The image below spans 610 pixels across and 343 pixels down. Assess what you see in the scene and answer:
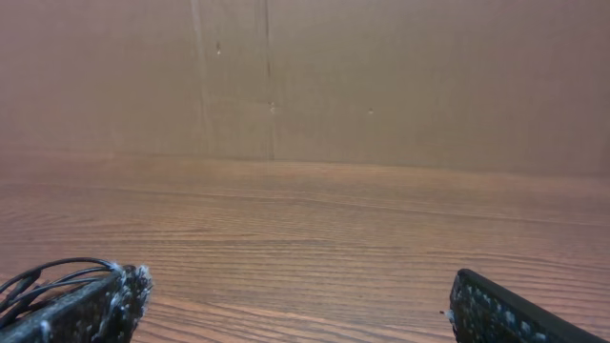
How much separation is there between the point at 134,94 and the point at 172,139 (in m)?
0.120

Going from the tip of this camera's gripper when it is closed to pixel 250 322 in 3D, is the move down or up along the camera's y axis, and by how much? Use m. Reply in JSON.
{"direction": "down", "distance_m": 0.112}

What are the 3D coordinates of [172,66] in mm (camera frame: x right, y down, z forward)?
(-259, -208, 617)

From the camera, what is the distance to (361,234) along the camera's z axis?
1.370 feet

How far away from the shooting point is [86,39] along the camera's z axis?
62.5 cm

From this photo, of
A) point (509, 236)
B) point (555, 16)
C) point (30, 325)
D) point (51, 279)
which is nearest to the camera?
point (30, 325)

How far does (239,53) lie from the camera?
1.918ft

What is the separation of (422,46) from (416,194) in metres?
0.253

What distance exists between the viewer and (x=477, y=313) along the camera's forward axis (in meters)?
0.081

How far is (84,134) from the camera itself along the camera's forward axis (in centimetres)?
72.1

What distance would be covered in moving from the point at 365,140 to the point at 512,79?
10.50 inches

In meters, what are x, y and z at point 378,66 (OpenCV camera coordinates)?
(0.136, -0.185, 0.550)

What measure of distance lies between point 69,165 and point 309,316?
0.641 m

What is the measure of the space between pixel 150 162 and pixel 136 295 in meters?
0.638

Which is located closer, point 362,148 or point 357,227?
point 357,227

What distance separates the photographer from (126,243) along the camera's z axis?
0.412 metres

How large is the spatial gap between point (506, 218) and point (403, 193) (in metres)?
0.148

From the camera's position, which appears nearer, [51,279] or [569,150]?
[51,279]

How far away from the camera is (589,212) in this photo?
449 millimetres

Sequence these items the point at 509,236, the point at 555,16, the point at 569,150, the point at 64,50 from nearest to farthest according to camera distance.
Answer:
the point at 509,236
the point at 555,16
the point at 569,150
the point at 64,50

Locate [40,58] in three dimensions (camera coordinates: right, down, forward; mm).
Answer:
(-565, -241, 661)

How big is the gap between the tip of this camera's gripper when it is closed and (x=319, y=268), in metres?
0.280

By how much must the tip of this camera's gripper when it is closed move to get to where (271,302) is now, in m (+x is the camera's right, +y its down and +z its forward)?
(-0.032, 0.102, 0.223)

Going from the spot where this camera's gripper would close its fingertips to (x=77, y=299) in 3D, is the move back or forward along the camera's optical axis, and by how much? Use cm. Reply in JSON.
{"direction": "back", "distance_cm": 2.6}

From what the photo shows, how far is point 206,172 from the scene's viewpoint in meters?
0.607

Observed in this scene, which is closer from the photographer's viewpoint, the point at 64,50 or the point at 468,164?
the point at 468,164

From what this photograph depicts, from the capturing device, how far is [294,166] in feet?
2.053
